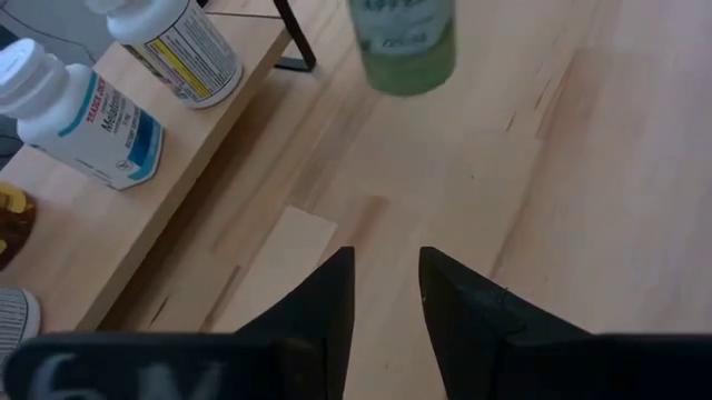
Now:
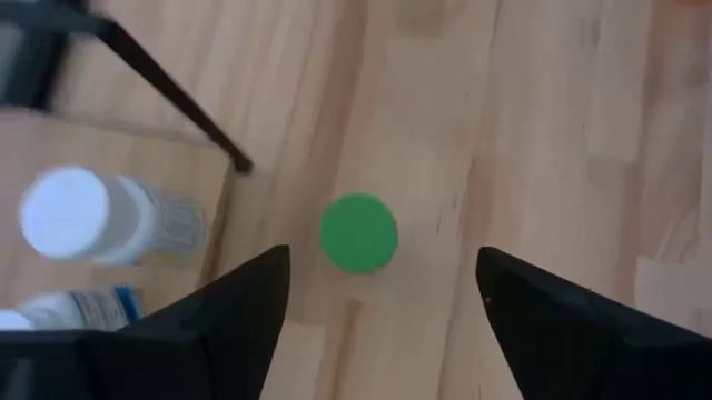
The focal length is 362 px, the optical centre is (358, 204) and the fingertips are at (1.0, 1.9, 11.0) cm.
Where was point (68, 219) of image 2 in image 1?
out of view
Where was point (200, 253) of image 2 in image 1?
[225, 102]
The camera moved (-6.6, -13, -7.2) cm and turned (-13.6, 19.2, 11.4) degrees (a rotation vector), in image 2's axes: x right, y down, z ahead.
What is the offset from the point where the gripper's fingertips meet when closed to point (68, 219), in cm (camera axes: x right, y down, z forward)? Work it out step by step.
In image 1: out of view, so can't triangulate
Depth by eye ≈ 16.1 cm
Right of the camera ≈ -13.1 cm
Down from the camera ≈ 0.7 cm
From the fingertips = (right, down, depth) - fingertips = (-13.1, 0.7, 16.1) - (1.0, 1.9, 11.0) = (-14.1, -1.2, 5.1) cm
Between the fingers? no
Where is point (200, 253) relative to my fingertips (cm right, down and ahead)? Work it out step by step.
In image 1: (225, 102)
Lens distortion: small
Corrected for the turn = (225, 102) rotated by (13.6, -19.2, -11.4) degrees = (-2, 16)
Parallax in y = 16 - 253 = -237 px
Pixels from centre = 16 - 204 = -188 px
Depth = (focal length × move down - pixels from centre × move ahead) / parallax = (362 × (-13) - (-188) × (-7.2)) / (-237) = (-4706 - 1353.6) / (-237) = -6059.6 / (-237) = 25.6 cm
Right of the camera = (x - centre x) × depth / focal length = (200 - 358) × 25.6 / 362 = -11.2 cm
Down from the camera = (y - centre y) × depth / focal length = (253 - 204) × 25.6 / 362 = 3.5 cm
From the fingertips = (right, down, depth) - fingertips = (-11.2, 3.5, 25.6) - (1.0, 1.9, 11.0) = (-12.2, 1.6, 14.6) cm
Between the fingers? no
